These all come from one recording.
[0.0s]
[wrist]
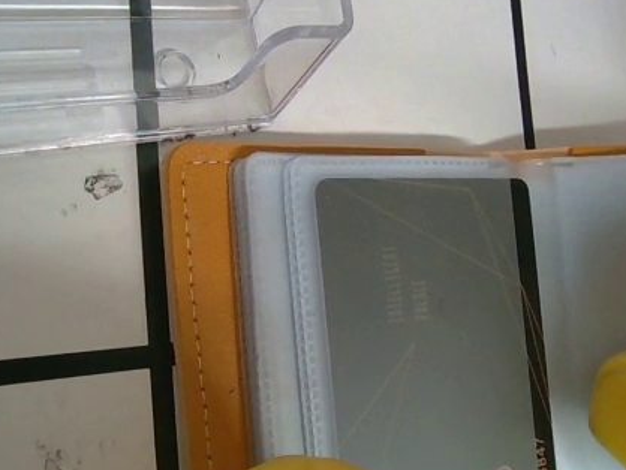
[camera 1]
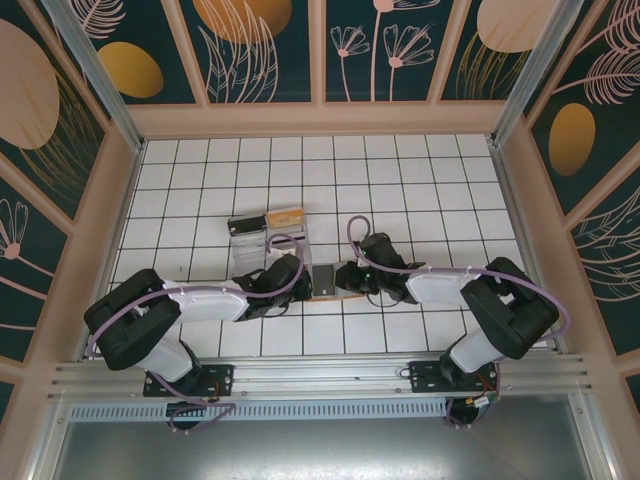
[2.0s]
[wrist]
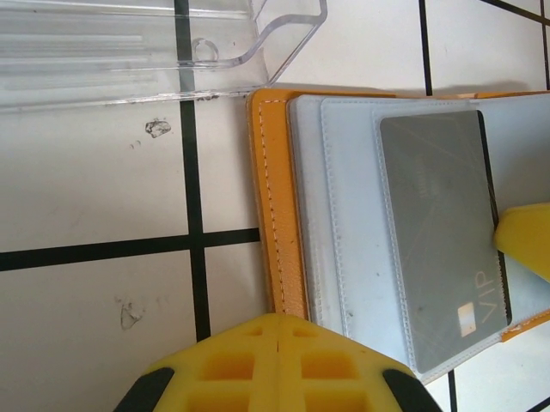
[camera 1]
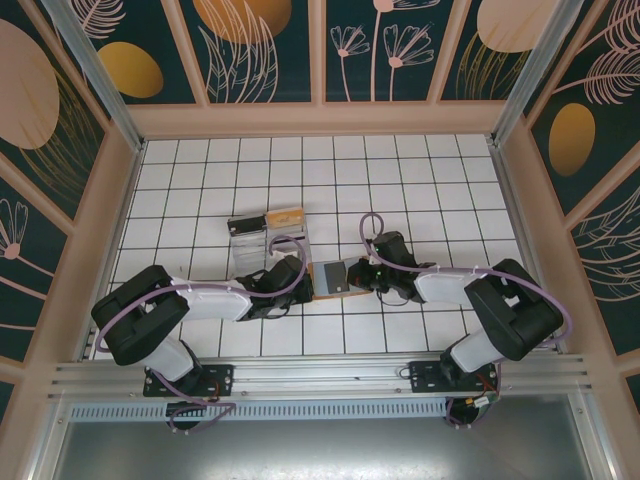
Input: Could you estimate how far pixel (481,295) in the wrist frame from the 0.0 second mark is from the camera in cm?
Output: The distance from the camera to pixel (481,295) in the wrist frame from the 0.0 second mark is 12.1cm.
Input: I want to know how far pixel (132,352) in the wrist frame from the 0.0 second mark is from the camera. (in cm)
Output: Pixel (132,352) in the wrist frame from the 0.0 second mark is at a depth of 10.0cm.
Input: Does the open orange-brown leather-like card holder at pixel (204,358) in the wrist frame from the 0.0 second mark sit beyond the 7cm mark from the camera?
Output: yes
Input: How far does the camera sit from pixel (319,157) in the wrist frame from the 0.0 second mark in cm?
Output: The camera is separated from pixel (319,157) in the wrist frame from the 0.0 second mark by 10.9cm.
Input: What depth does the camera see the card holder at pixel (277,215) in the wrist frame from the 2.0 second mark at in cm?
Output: From where the picture was taken, the card holder at pixel (277,215) in the wrist frame from the 2.0 second mark is about 9.4cm away.
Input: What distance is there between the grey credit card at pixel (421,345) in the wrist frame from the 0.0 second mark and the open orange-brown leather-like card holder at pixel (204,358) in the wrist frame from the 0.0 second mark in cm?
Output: The distance separating the grey credit card at pixel (421,345) in the wrist frame from the 0.0 second mark and the open orange-brown leather-like card holder at pixel (204,358) in the wrist frame from the 0.0 second mark is roughly 4.1cm.
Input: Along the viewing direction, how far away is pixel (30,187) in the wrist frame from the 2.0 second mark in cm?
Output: Pixel (30,187) in the wrist frame from the 2.0 second mark lies at roughly 7.4cm from the camera.
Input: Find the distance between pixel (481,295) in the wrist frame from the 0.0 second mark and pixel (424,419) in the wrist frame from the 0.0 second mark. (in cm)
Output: Pixel (481,295) in the wrist frame from the 0.0 second mark and pixel (424,419) in the wrist frame from the 0.0 second mark are 2.8cm apart.
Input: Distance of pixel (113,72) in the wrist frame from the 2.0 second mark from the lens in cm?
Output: Relative to the camera, pixel (113,72) in the wrist frame from the 2.0 second mark sits at a depth of 8.2cm.
